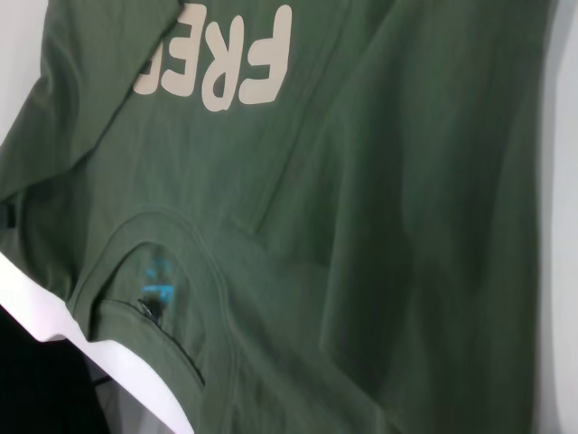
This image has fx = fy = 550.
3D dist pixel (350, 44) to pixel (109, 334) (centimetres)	27
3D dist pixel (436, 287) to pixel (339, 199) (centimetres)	6
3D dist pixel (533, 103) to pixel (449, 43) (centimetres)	4
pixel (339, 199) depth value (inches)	9
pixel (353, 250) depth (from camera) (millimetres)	212
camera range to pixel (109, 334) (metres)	0.39
